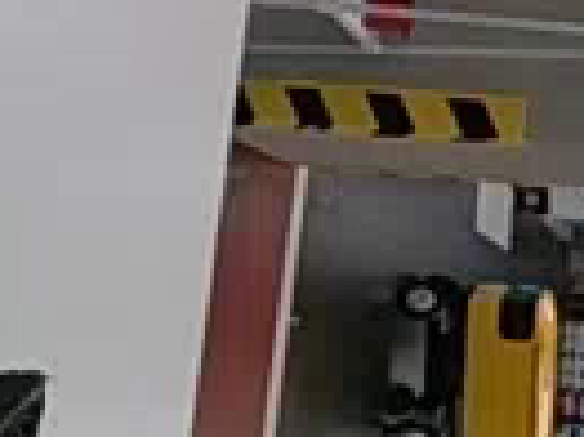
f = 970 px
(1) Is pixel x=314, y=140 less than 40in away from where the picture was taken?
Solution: No
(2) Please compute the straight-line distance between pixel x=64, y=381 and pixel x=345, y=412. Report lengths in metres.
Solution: 3.511
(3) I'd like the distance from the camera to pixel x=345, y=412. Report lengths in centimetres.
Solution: 387.3
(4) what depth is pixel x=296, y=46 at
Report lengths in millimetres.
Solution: 2188
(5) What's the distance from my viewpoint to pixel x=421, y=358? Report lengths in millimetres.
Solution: 4870
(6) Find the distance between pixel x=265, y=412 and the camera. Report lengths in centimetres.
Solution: 304.3
